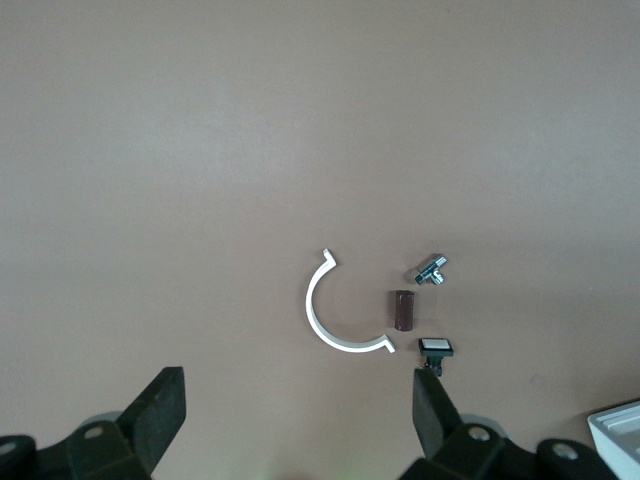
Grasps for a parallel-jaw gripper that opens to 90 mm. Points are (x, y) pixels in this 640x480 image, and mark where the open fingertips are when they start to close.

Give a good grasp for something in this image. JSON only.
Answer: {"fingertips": [[421, 257], [442, 286]]}

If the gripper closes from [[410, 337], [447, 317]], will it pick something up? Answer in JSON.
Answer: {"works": false, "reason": "misses"}

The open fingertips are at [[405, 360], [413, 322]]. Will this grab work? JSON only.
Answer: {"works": false, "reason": "misses"}

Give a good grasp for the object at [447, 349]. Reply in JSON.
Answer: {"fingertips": [[416, 356], [453, 337]]}

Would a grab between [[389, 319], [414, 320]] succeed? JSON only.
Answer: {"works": true}

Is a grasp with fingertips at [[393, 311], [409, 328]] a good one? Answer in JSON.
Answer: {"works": false, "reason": "finger_hits_object"}

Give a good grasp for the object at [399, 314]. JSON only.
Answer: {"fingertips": [[388, 308], [417, 309]]}

